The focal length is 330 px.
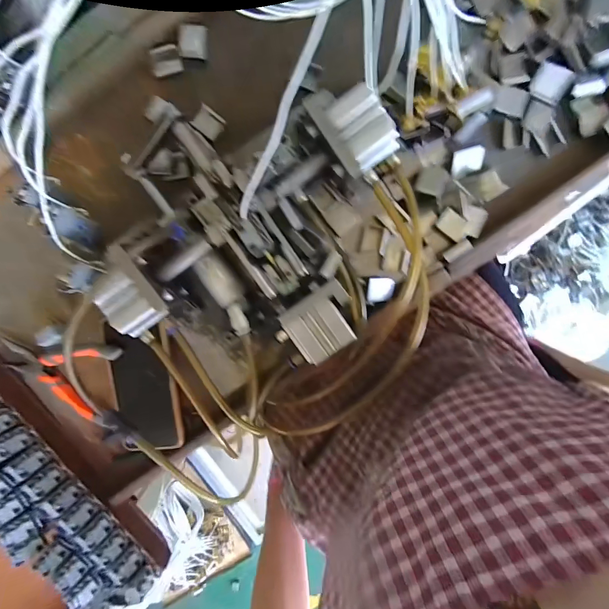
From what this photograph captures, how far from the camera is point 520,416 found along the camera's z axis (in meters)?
0.23

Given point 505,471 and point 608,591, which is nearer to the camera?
point 608,591

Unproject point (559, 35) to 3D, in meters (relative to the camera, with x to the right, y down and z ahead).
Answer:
(0.266, -0.281, 0.341)

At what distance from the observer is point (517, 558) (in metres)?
0.16

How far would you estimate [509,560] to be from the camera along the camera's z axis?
16.4 cm

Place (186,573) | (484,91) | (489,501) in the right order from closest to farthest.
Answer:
(489,501) < (484,91) < (186,573)

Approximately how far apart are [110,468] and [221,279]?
0.30 m

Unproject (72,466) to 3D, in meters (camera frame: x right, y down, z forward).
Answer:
(-0.284, 0.198, 0.399)

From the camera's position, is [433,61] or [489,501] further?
[433,61]

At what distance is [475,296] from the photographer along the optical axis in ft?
1.40

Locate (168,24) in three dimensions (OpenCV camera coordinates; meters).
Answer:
(-0.143, -0.294, 0.342)

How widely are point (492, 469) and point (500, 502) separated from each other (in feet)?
0.08

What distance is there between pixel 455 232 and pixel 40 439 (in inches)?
21.12

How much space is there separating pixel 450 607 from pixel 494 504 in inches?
2.29

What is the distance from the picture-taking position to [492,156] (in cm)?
36.8

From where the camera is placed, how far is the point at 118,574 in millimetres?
385

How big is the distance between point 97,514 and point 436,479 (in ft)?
1.33

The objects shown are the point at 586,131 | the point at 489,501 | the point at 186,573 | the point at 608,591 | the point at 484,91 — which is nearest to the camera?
the point at 608,591

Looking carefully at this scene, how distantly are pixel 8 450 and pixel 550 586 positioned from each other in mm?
499

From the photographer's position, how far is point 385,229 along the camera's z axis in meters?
0.36

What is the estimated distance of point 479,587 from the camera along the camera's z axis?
0.16 meters

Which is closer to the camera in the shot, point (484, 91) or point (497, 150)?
point (484, 91)

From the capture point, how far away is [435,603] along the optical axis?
0.536ft
